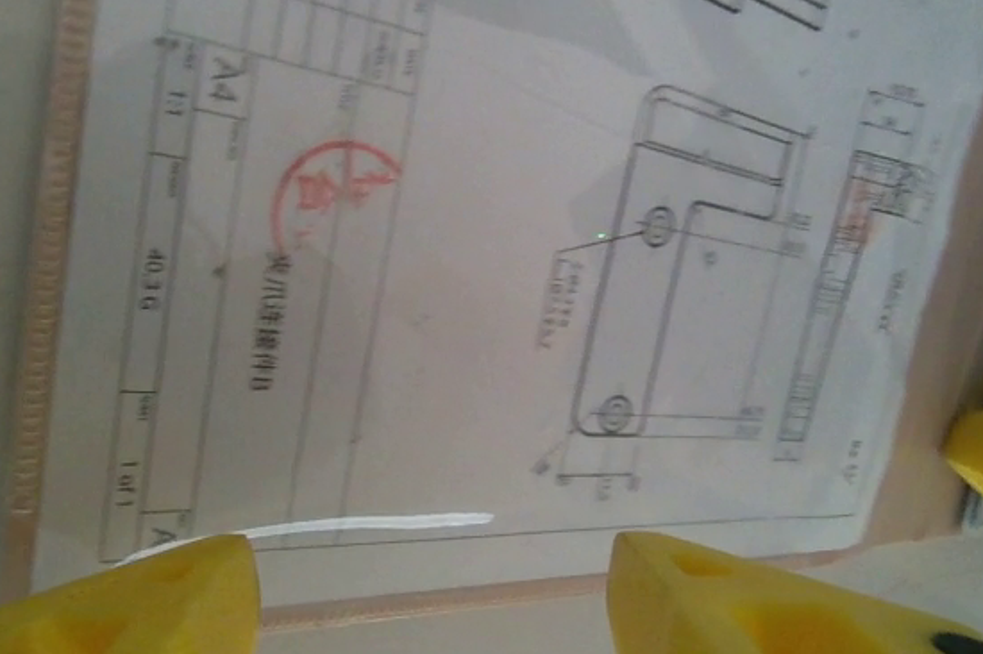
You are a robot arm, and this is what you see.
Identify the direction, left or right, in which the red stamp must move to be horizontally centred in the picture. right
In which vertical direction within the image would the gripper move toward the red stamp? up
